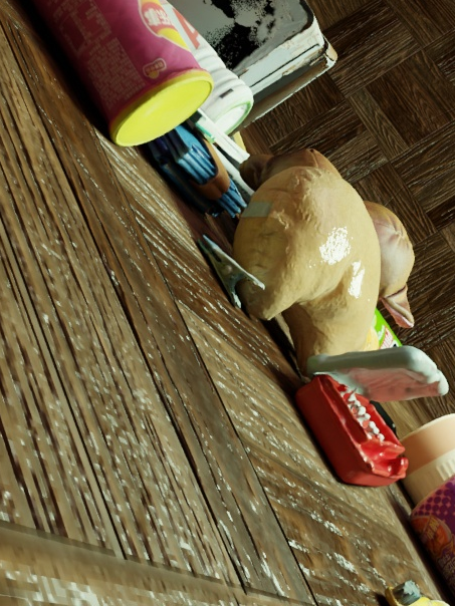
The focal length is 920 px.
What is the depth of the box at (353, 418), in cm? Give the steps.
Endpoints: (296, 393), (446, 393)
Actual size ≈ 11.2 cm
Apparent size = 446 − 296 = 150 px
Distance from the camera = focal length × actual size / apparent size = 920 × 11.2 / 150 = 68.7 cm
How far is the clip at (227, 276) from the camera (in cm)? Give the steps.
Endpoints: (204, 234), (256, 286)
Actual size ≈ 5.0 cm
Apparent size = √((256 − 204)² + (286 − 234)²) = 74 px
Distance from the camera = focal length × actual size / apparent size = 920 × 5.0 / 74 = 62.2 cm
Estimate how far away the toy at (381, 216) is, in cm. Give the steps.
Endpoints: (244, 161), (414, 323)
Actual size ≈ 21.8 cm
Apparent size = √((414 − 244)² + (323 − 161)²) = 235 px
Distance from the camera = focal length × actual size / apparent size = 920 × 21.8 / 235 = 85.3 cm
